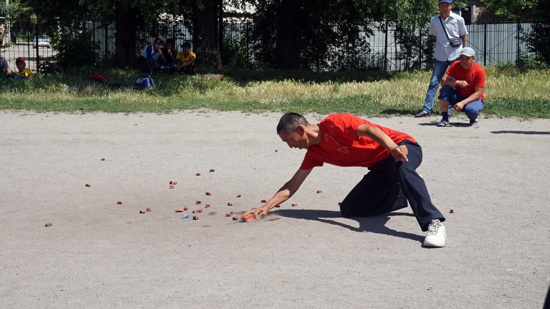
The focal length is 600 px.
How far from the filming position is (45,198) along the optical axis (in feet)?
22.6

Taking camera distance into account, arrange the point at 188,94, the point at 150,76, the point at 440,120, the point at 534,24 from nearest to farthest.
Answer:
1. the point at 440,120
2. the point at 188,94
3. the point at 150,76
4. the point at 534,24

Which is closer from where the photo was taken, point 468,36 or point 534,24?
point 534,24

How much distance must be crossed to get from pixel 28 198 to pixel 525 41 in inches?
820

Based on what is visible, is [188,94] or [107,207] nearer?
[107,207]

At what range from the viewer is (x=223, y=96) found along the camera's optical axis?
50.3 feet

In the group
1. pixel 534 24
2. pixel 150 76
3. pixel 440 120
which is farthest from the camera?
pixel 534 24

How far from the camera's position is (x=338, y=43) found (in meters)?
24.4

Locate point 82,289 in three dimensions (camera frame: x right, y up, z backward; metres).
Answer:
(-1.36, -0.95, -4.27)

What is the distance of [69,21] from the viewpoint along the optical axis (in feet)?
71.9

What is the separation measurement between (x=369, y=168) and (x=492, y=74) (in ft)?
51.5

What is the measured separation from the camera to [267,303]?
3998 millimetres

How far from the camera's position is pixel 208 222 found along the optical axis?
5.94 meters

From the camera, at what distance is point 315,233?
5.50 metres

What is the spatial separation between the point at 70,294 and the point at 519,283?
315 cm

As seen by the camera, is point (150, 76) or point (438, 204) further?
point (150, 76)

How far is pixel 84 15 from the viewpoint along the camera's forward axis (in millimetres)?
22406

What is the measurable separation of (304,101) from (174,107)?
303 cm

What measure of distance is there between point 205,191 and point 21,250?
2481mm

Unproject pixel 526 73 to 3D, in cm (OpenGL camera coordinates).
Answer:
(816, 262, -1961)

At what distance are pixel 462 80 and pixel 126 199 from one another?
276 inches

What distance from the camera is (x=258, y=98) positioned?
49.2ft

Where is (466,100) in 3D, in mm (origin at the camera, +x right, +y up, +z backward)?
(3462, 981, -10906)
